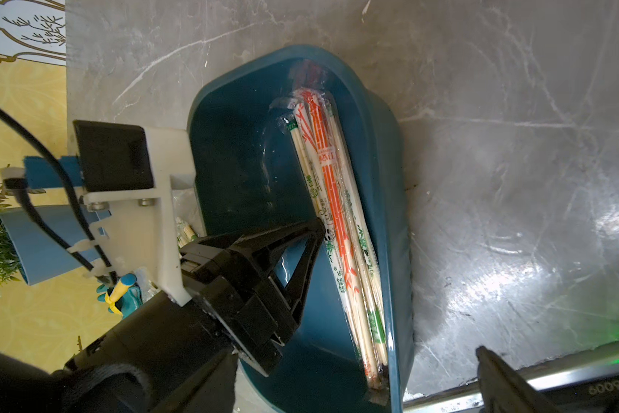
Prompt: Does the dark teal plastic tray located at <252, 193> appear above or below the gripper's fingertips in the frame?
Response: above

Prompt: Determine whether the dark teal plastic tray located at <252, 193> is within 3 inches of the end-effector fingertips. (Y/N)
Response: N

